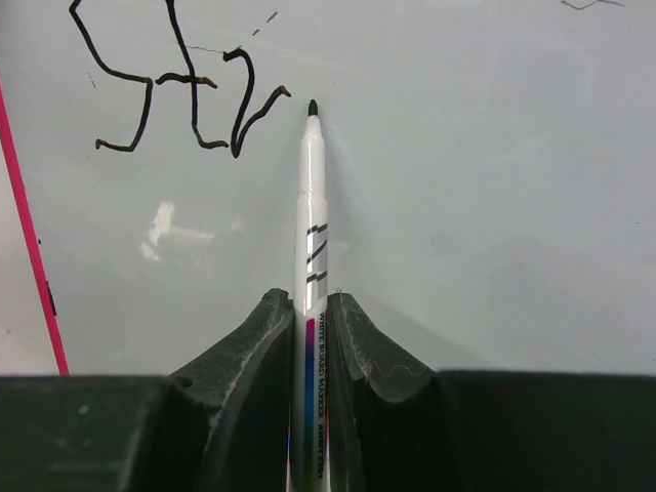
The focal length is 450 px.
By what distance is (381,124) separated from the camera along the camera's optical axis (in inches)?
6.15

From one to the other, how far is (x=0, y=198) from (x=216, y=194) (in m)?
0.331

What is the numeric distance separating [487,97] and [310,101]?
6.0 centimetres

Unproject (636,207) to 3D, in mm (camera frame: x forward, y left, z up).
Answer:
(149, -103, 13)

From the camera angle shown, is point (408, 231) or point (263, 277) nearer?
point (408, 231)

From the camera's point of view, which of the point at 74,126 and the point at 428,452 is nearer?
the point at 428,452

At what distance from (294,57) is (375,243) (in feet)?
0.241

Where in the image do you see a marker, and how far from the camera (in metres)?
(310, 205), 0.142 metres

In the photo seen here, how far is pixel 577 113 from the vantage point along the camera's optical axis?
0.465 ft

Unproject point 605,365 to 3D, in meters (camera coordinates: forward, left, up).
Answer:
(0.173, -0.108, -0.046)

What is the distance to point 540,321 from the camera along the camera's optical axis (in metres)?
0.172

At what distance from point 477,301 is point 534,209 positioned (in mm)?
41

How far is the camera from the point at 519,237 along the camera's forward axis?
16.2 cm

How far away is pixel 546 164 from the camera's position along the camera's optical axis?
15.0 cm

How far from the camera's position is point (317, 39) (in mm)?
149

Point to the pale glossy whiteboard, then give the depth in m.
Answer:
[523,205], 0.157 m

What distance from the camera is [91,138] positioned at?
7.06 inches

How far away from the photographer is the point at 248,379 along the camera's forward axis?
0.242ft

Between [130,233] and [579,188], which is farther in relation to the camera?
[130,233]
